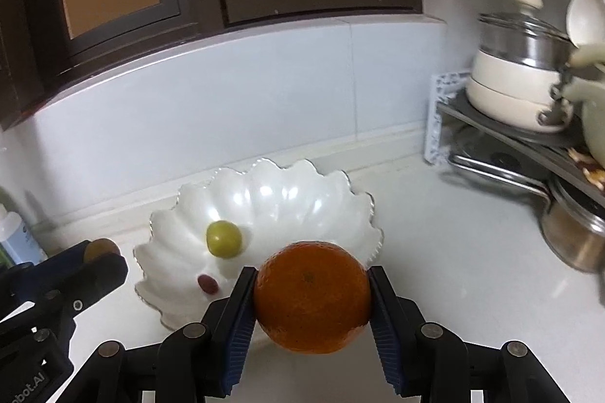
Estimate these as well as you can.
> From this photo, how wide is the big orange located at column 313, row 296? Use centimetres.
around 4 cm
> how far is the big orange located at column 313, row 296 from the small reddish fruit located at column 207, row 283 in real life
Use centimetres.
around 27 cm
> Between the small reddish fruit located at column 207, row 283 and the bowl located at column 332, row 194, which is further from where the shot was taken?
the bowl
